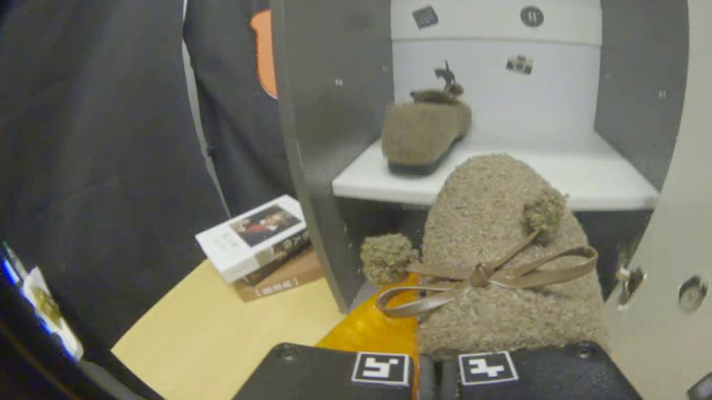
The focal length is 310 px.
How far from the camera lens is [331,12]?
0.285 m

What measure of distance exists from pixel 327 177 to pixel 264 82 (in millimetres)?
612

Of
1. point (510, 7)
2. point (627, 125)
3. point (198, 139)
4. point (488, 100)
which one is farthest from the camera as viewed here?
point (198, 139)

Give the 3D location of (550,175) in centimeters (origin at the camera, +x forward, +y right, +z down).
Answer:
(31.3, 22.3, -2.8)

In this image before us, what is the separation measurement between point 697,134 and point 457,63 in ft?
1.289

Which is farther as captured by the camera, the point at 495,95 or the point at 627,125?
the point at 495,95

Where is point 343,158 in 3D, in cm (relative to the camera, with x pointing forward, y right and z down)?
(38.2, -1.7, -5.7)

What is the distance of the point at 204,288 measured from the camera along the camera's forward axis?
67.9cm

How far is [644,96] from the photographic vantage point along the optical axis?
8.83 inches

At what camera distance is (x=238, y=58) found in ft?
2.613

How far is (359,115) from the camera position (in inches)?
15.84

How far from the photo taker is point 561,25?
13.19 inches

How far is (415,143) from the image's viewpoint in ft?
1.085

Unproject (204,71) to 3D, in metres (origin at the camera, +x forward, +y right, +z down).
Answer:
(0.847, -0.511, -0.432)

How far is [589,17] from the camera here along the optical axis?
0.304m

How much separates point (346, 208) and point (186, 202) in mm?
770

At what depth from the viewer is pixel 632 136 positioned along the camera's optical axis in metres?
0.267

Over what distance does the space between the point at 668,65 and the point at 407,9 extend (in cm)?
40.6

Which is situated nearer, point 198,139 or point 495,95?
point 495,95

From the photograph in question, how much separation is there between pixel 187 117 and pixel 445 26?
849 mm

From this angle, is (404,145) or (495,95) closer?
(404,145)

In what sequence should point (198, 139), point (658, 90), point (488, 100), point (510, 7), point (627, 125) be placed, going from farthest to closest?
point (198, 139) > point (488, 100) > point (510, 7) > point (627, 125) > point (658, 90)

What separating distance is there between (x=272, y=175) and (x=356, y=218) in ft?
1.896
